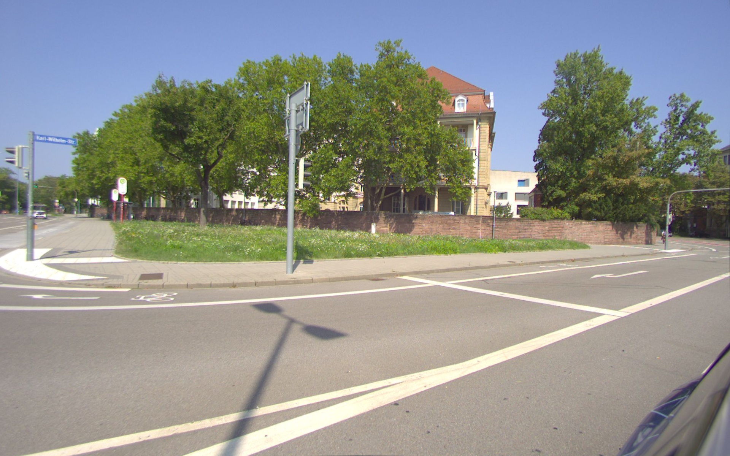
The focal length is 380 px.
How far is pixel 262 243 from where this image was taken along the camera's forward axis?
15.3 m

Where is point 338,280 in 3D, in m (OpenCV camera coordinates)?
(-0.60, 1.51, 10.45)

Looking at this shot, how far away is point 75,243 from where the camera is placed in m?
14.8

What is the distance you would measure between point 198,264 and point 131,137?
47.6 metres

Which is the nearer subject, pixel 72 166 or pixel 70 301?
pixel 70 301

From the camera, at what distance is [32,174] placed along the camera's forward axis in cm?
1060

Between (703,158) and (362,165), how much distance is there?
107 feet

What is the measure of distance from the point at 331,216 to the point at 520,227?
19.4 m

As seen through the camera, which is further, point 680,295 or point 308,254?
point 308,254

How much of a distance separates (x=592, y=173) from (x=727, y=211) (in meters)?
59.3

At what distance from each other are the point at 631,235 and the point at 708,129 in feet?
40.1

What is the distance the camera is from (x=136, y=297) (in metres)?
7.38

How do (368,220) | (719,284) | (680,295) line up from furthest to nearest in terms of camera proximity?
(368,220) > (719,284) > (680,295)

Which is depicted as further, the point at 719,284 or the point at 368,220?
the point at 368,220

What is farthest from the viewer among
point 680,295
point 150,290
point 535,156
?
point 535,156

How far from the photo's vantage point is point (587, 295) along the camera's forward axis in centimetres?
891

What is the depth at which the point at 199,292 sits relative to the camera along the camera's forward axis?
807 centimetres

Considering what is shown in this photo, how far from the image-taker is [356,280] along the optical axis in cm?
1049

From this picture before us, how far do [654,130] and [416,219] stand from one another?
85.7 feet

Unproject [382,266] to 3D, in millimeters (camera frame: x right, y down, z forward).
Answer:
(750, 1383, 12675)

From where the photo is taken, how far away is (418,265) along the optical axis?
13408 mm

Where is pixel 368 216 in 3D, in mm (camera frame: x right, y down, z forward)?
(903, -727, 40142)

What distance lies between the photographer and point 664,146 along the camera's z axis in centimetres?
3914
